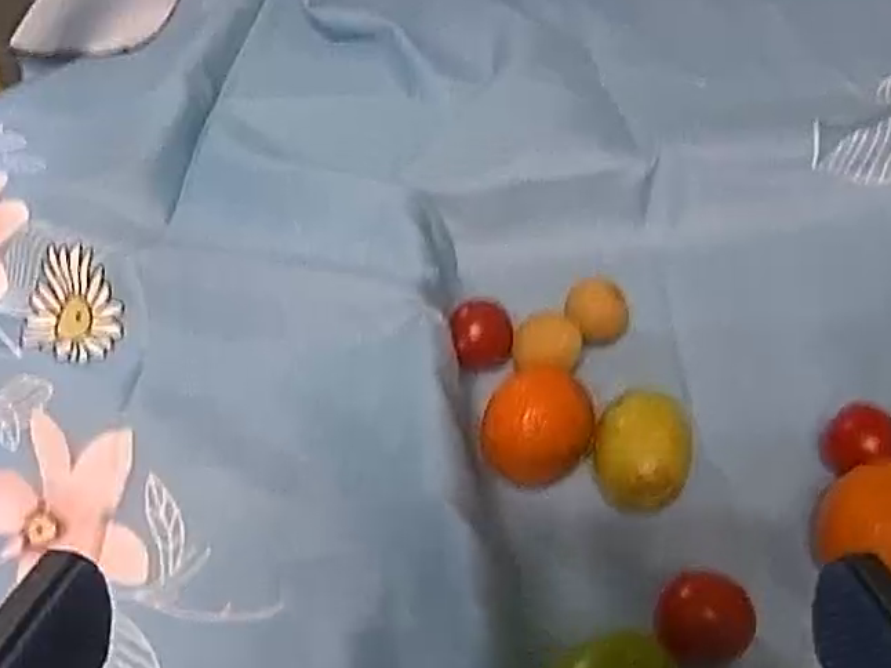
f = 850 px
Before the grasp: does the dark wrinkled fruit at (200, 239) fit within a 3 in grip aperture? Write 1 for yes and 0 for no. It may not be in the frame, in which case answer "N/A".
N/A

Where in the image do you see a yellow-green fruit, and how far from the camera (in inches)? It may not be in the frame, in which case answer "N/A".
(640, 449), 10.8 in

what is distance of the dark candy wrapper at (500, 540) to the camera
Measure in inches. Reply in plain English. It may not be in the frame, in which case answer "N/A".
N/A

